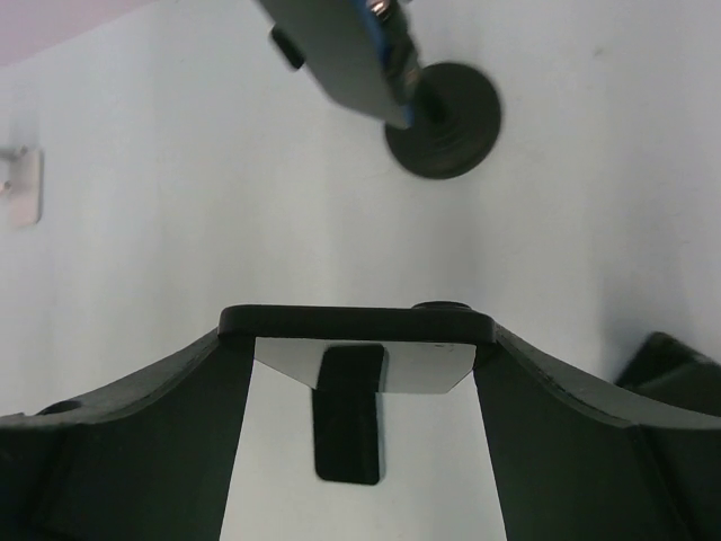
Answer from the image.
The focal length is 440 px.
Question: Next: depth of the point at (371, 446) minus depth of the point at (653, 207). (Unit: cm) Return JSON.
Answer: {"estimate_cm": 5.5}

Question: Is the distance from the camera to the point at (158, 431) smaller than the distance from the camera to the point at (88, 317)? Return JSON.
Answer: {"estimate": true}

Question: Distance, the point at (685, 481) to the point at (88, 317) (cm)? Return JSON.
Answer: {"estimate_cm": 65.1}

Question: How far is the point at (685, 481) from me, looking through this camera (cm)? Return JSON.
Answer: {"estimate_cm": 5.3}

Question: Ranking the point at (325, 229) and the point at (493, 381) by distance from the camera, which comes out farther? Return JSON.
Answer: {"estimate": "point at (325, 229)"}

